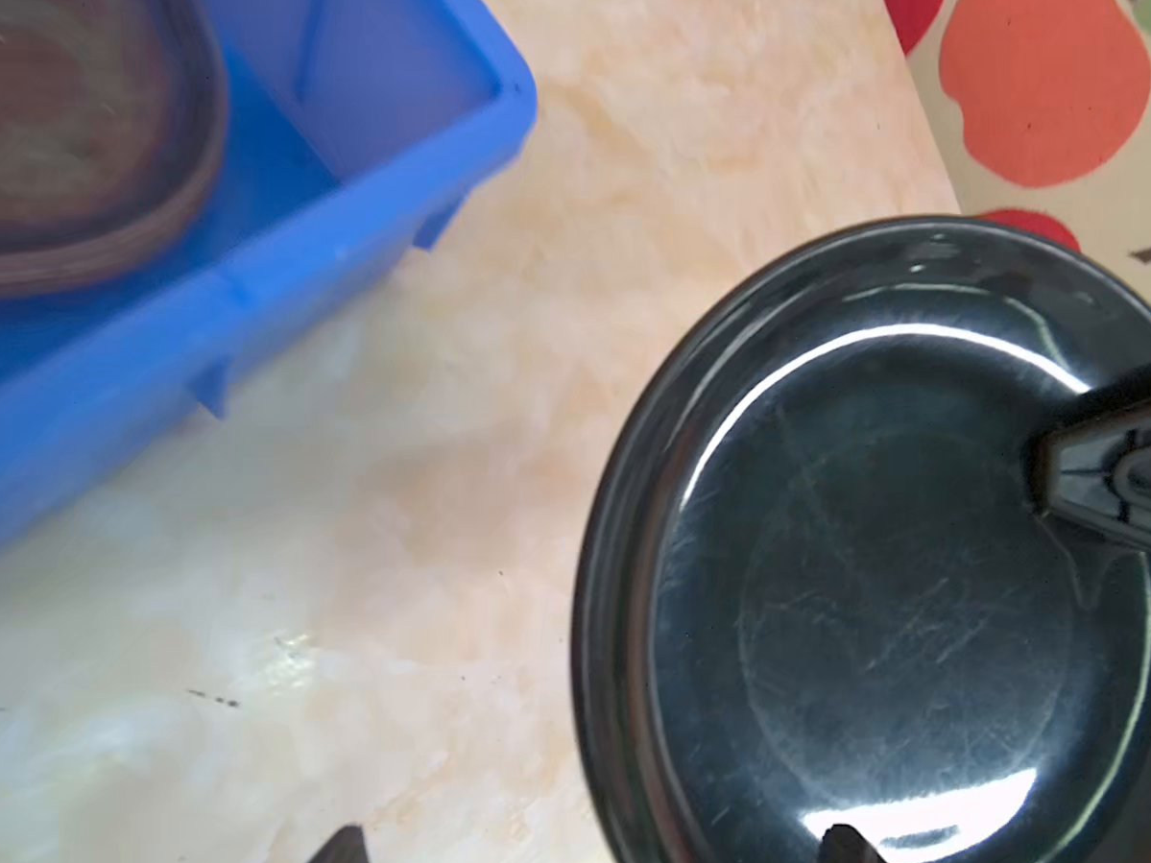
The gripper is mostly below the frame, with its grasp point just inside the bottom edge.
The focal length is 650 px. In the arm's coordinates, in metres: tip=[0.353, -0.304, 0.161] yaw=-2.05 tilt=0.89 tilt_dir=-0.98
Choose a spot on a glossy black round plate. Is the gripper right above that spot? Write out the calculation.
Glossy black round plate: pixel (864, 648)
Going straight down, the gripper lands at: (368, 765)
Error right in the picture ≈ 0.070 m
Error up in the picture ≈ 0.030 m
Picture right, in the arm's axes = (cos(yaw), sin(yaw)) = (cos(-2.05), sin(-2.05)) = (-0.461, -0.887)
Picture up, in the arm's axes = (-sin(yaw), cos(yaw)) = (0.887, -0.461)
Move = error right × picture right + error up × picture up = 0.070 × (-0.461, -0.887) + 0.030 × (0.887, -0.461) = (-0.006, -0.076) m
Target = tip + move = (0.353, -0.304) + (-0.006, -0.076) = (0.347, -0.380) m
Length of the move = √((-0.006)² + (-0.076)²) = 0.076 m
Lined up (within 0.02 m)? 0.076 ≥ 0.02, so no
